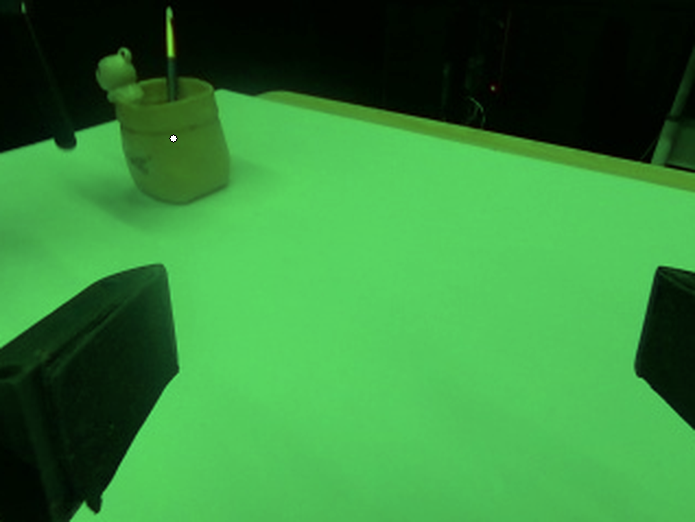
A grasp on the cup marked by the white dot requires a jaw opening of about 0.073 metres.
